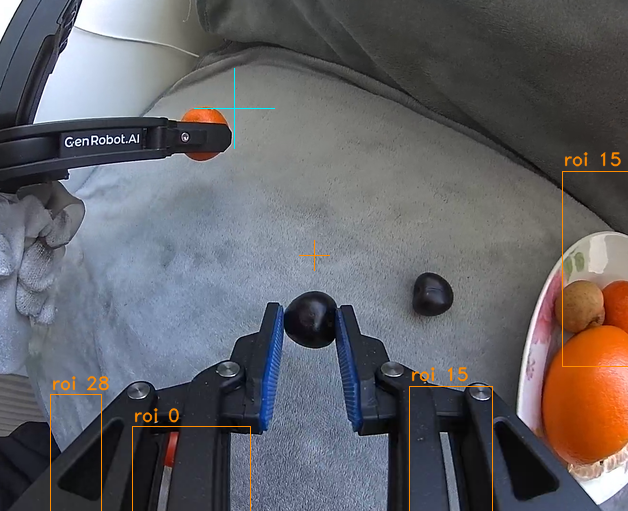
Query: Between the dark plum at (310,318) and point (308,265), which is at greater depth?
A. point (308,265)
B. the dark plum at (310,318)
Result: A.
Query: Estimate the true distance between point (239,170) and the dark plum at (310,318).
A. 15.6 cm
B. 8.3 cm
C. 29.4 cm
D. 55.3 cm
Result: A.
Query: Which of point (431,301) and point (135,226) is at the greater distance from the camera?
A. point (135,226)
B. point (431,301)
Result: A.
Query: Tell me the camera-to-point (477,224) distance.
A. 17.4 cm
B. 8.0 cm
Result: A.
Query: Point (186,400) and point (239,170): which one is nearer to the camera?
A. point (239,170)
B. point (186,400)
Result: B.
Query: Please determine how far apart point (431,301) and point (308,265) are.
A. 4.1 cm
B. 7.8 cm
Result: B.
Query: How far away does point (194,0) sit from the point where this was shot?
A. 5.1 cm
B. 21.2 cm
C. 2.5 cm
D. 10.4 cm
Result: B.
